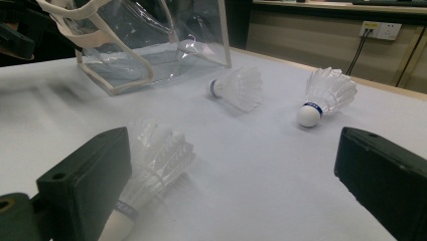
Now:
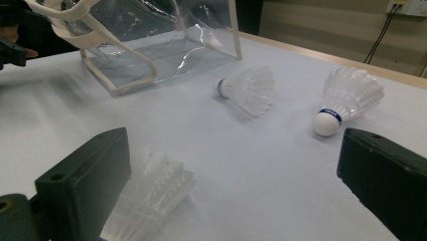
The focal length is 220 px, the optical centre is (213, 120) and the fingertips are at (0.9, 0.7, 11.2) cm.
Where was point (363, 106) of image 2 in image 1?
[340, 101]
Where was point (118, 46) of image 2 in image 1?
[120, 47]
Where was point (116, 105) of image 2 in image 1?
[114, 103]
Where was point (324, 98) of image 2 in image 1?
[307, 95]
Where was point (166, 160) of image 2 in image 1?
[170, 130]
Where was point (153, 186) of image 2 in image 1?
[158, 152]
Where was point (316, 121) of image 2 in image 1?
[300, 113]
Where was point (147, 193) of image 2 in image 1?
[153, 157]
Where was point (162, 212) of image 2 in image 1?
[165, 179]
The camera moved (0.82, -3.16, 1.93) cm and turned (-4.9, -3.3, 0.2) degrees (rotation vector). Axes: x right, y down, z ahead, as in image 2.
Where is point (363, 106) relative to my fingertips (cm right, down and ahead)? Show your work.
Match in image 1: (340, 101)
Lens distortion: small
Corrected for the turn = (340, 101) rotated by (4.9, 3.3, -0.2) degrees = (359, 80)
Shift in y = 80 - 106 = -26 px
Pixels from centre = 80 - 120 = -40 px
Depth = (focal length · move down - pixels from centre · move ahead) / shift = (220 · (-3.16) - (-40) · 1.93) / (-26) = (-695.2 - (-77.2)) / (-26) = -618 / (-26) = 23.8 cm
Right of the camera ≈ 16.4 cm
Down from the camera ≈ -1.4 cm
Offset = (right, down, depth) - fingertips = (16.4, -1.4, 23.8) - (0.9, 0.7, 11.2) = (15.5, -2.1, 12.6) cm
Would closing now pinch that exact spot? no
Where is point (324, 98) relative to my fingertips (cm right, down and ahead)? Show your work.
Match in image 1: (307, 95)
Lens distortion: small
Corrected for the turn = (307, 95) rotated by (4.9, 3.3, -0.2) degrees = (324, 74)
Shift in y = 74 - 98 = -24 px
Pixels from centre = 74 - 120 = -46 px
Depth = (focal length · move down - pixels from centre · move ahead) / shift = (220 · (-3.16) - (-46) · 1.93) / (-24) = (-695.2 - (-88.78)) / (-24) = -606.42 / (-24) = 25.3 cm
Right of the camera ≈ 13.0 cm
Down from the camera ≈ -2.5 cm
Offset = (right, down, depth) - fingertips = (13.0, -2.5, 25.3) - (0.9, 0.7, 11.2) = (12.1, -3.2, 14.1) cm
Would closing now pinch that exact spot? no
